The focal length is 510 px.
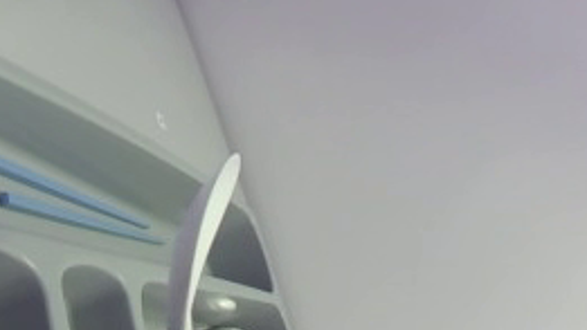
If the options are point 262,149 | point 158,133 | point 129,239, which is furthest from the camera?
point 262,149

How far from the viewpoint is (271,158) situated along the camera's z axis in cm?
77.8

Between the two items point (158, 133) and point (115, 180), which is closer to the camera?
point (115, 180)

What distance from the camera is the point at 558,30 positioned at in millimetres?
732

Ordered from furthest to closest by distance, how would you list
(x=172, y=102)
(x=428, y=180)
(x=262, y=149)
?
(x=262, y=149)
(x=428, y=180)
(x=172, y=102)

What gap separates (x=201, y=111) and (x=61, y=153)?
46.5 cm

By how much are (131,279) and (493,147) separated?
2.023 feet

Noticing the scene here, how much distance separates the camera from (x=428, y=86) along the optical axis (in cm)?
75.6

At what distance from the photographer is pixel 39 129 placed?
229 millimetres

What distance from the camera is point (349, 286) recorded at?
693 mm

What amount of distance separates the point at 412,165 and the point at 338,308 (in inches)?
8.98

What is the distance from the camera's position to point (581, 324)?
0.604m

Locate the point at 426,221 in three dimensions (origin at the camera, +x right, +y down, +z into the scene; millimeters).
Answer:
(187, 74, 698)

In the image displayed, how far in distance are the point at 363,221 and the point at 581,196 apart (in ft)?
1.081

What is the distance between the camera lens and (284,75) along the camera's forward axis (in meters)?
0.815

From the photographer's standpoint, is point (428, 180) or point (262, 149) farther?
point (262, 149)

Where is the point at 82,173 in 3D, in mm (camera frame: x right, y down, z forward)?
(-123, 4, 282)

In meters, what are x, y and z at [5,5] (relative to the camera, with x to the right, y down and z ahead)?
(-0.183, -0.111, 0.288)

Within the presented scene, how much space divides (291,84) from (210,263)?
1.416 ft

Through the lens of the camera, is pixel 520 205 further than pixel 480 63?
No

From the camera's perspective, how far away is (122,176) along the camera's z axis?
0.999ft

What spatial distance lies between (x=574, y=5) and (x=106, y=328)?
846mm

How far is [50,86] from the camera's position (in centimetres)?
22.1
